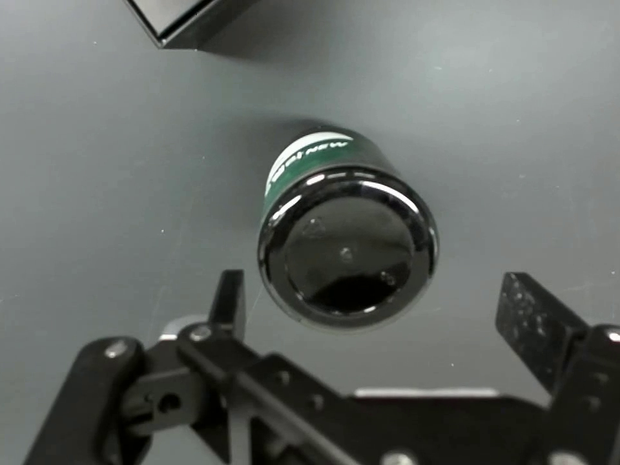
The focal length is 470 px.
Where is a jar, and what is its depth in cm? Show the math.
Pixel: (348, 248)
Edge pixels: (271, 293), (401, 179)
Size in the image = sqrt((401 - 271)**2 + (293 - 179)**2) = 173 px
Actual size ~ 6.1 cm
Depth = focal length * actual size / size in the image = 470 * 6.1 / 173 = 16.6 cm
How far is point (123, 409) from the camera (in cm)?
9.6
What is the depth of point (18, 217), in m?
0.285
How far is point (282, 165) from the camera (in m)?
0.204
